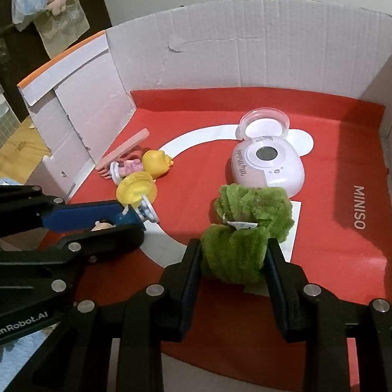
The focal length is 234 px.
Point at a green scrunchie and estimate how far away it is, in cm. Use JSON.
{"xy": [245, 232], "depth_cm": 10.9}
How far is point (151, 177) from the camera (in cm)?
16.4
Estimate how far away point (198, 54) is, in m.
0.183
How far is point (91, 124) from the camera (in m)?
0.194
